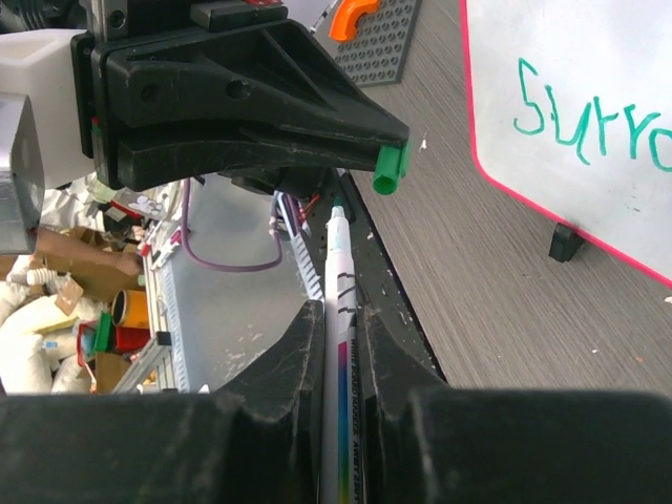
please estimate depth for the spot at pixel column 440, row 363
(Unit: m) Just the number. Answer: 0.428
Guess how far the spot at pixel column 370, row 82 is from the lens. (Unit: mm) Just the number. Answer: 568
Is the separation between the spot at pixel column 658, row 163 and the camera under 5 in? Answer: No.
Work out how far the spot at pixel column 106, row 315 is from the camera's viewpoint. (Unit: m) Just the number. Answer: 2.826
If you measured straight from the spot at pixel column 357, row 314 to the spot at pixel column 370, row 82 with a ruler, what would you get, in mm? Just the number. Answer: 494
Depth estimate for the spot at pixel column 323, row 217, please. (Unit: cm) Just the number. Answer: 58.9
